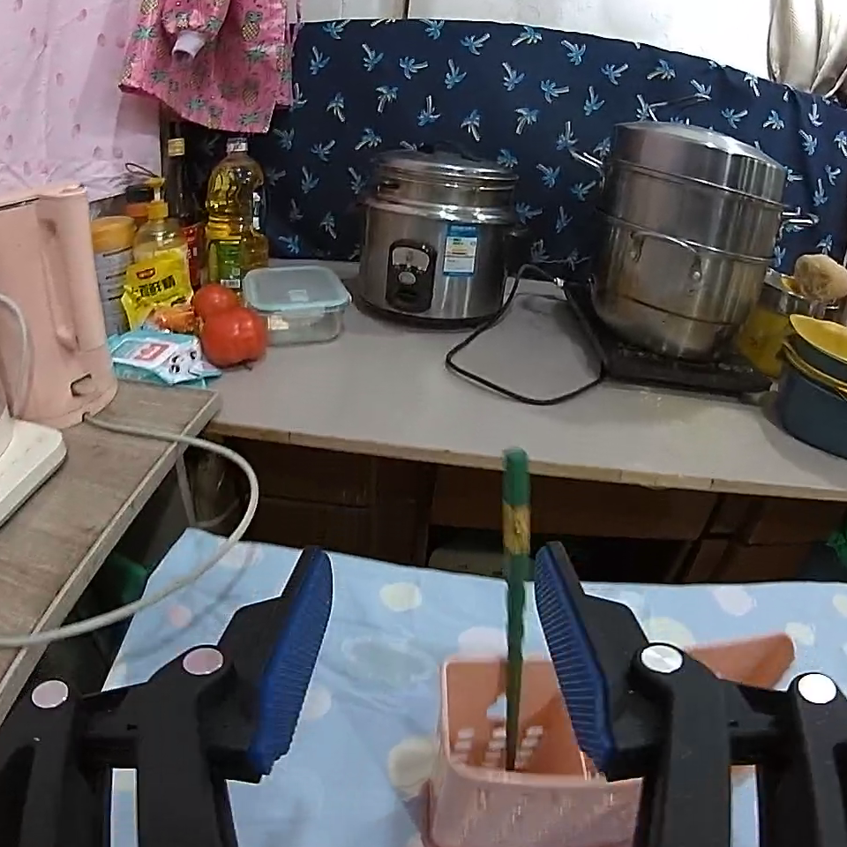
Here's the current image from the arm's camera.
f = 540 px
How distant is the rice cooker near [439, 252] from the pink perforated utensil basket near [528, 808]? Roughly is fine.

70 centimeters

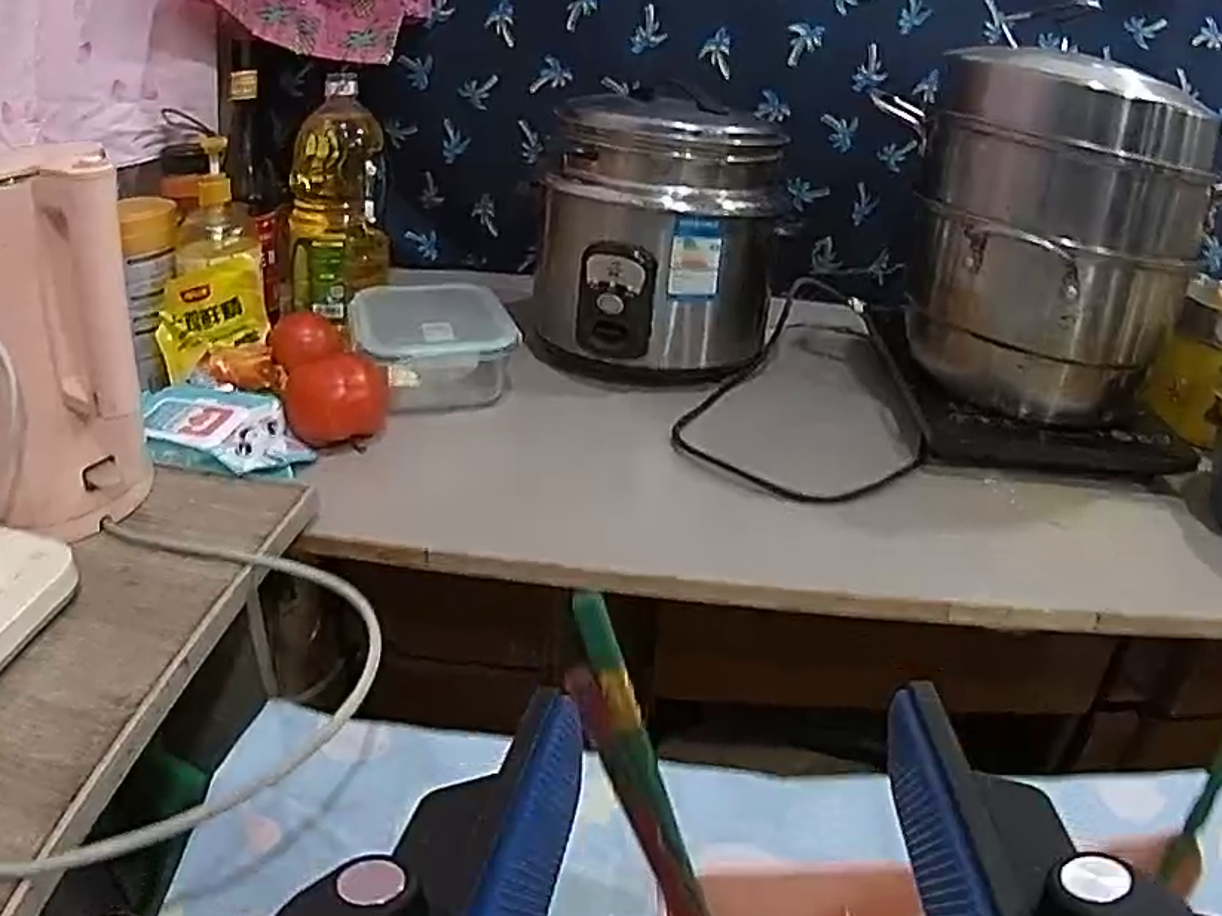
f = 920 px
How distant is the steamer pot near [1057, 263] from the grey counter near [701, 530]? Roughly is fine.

37 centimeters

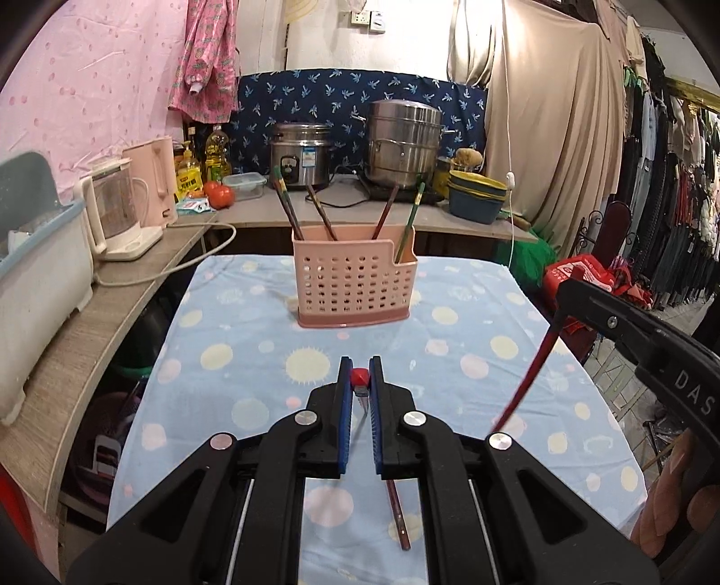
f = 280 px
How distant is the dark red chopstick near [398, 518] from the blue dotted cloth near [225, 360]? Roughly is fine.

31 centimeters

